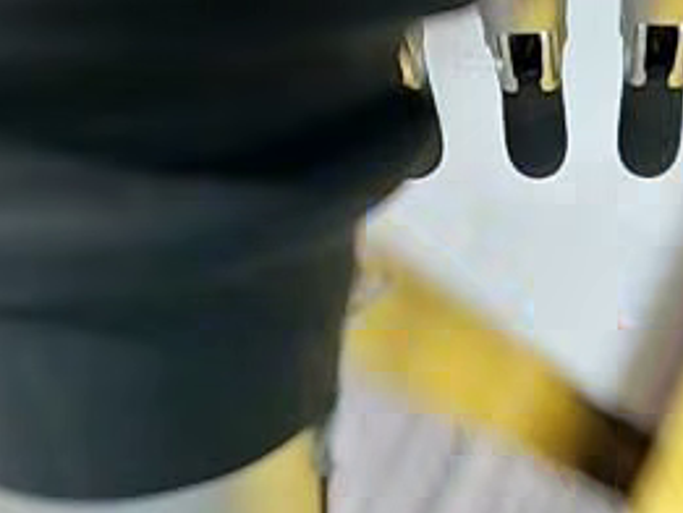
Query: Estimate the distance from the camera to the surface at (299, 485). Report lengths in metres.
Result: 0.068
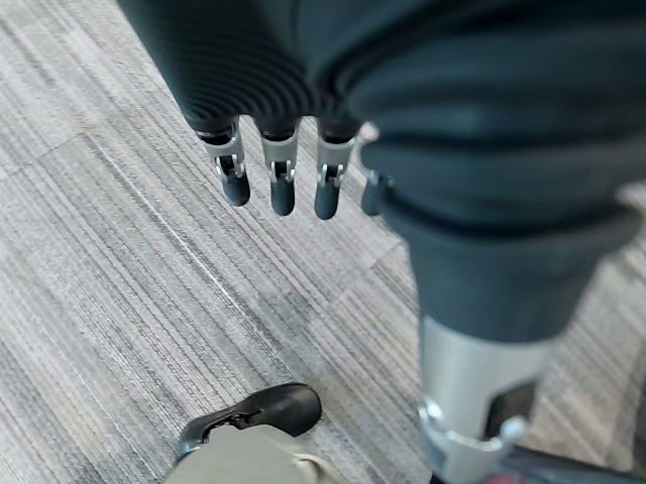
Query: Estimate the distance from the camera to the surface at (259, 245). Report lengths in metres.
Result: 0.478
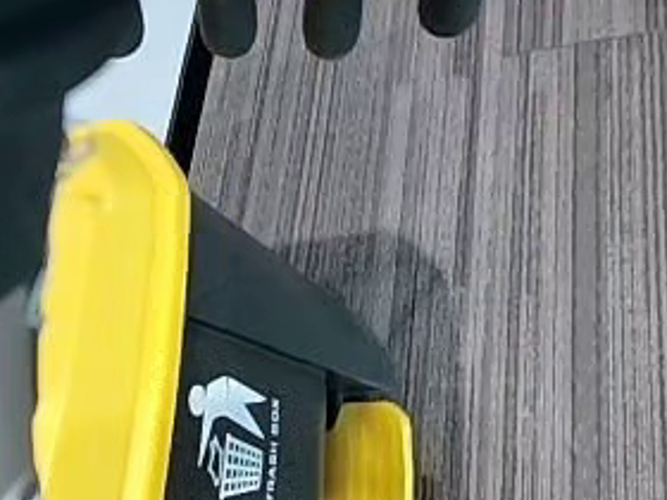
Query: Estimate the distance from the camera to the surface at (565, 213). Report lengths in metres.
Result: 0.710
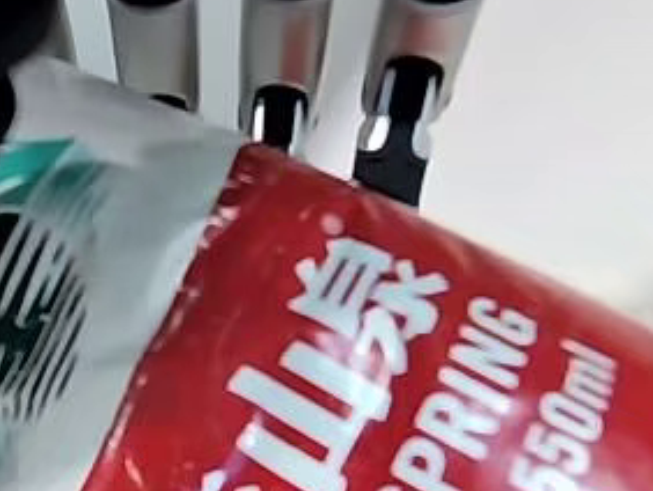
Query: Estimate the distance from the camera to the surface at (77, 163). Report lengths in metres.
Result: 0.091
